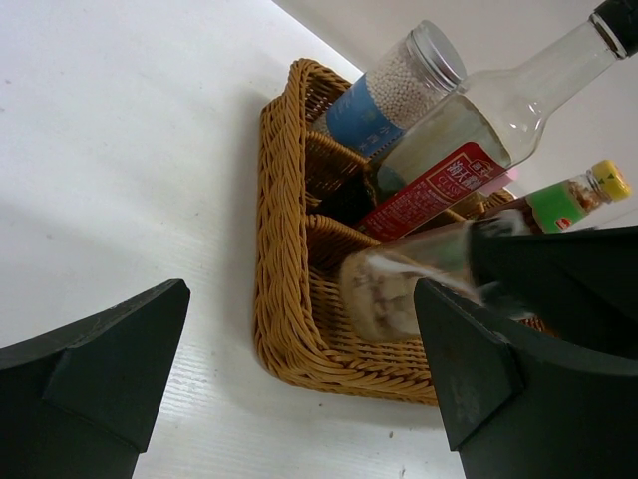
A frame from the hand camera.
Which one's nearer, the yellow-capped red-green bottle at column 578, row 195 or the red label at column 439, row 190? Format: JSON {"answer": "red label"}
Calculate the distance from the yellow-capped red-green bottle at column 578, row 195 to the blue label at column 363, row 117. Report lengths in cm. Format: JSON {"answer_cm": 18.1}
Depth estimate for pixel column 175, row 115, please. Report lengths in cm. Format: JSON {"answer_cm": 31.4}
Is pixel column 590, row 23 nearer than 9 cm to the camera or not? Format: JSON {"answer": false}
the blue label at column 363, row 117 further than 79 cm from cam
Format: JSON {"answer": false}
